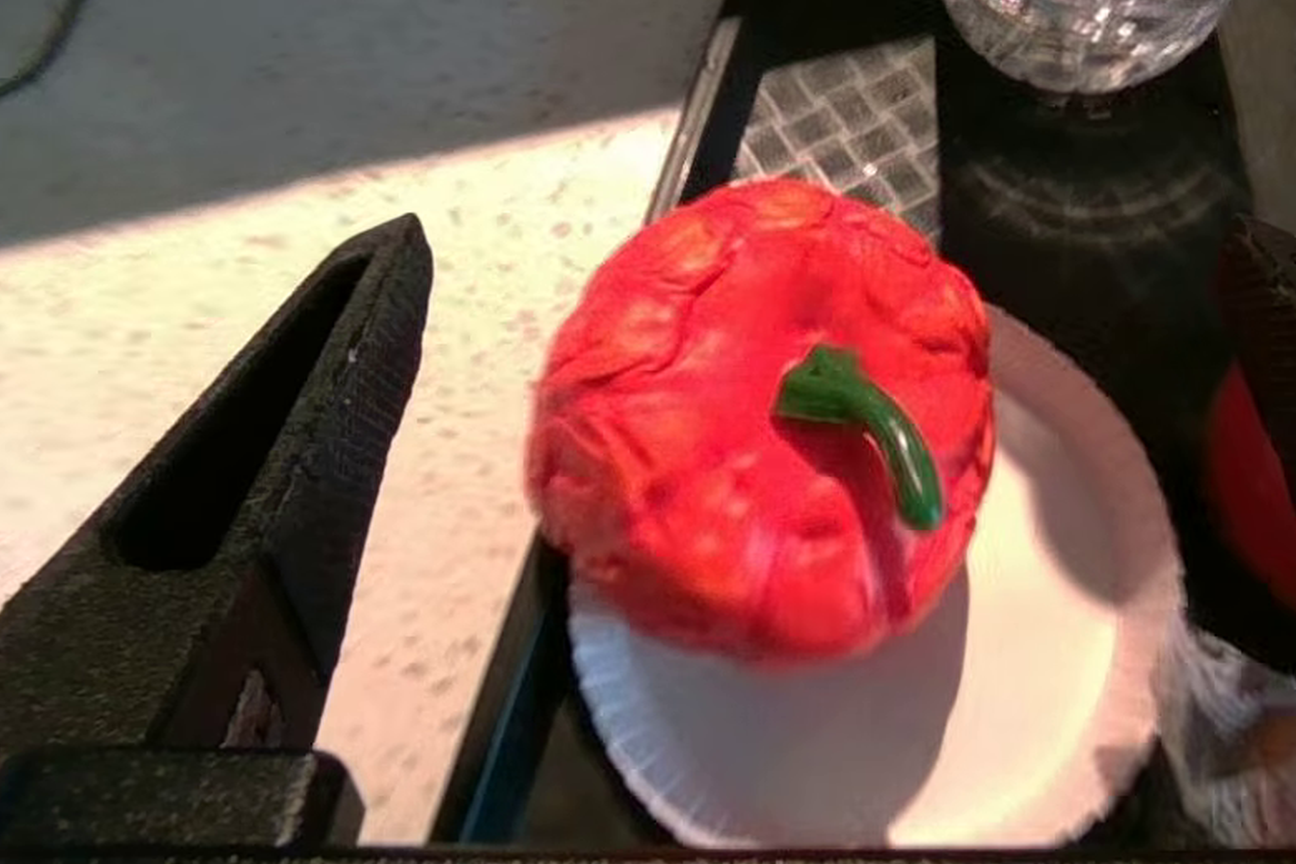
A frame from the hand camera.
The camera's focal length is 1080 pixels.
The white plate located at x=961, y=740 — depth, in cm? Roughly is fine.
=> 19
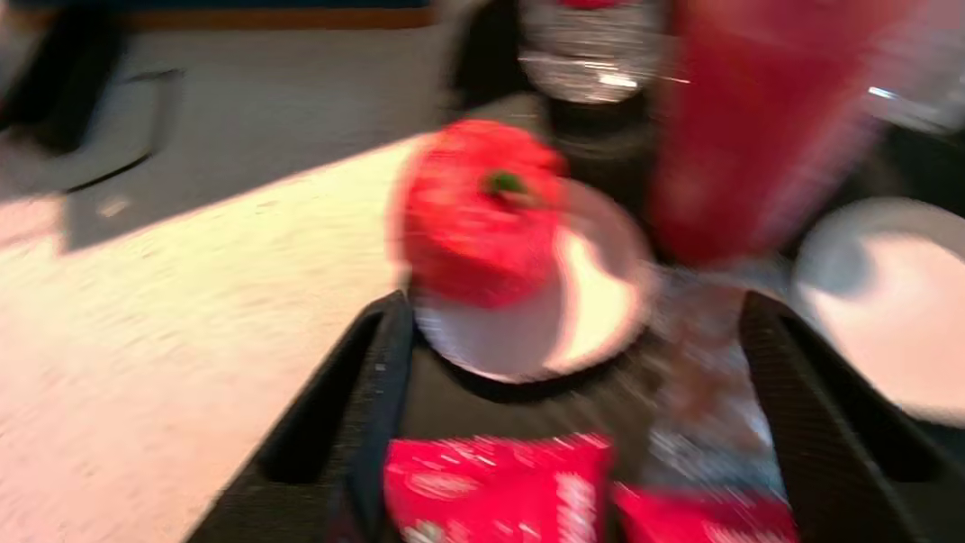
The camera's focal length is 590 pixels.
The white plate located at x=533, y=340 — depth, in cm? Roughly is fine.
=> 27
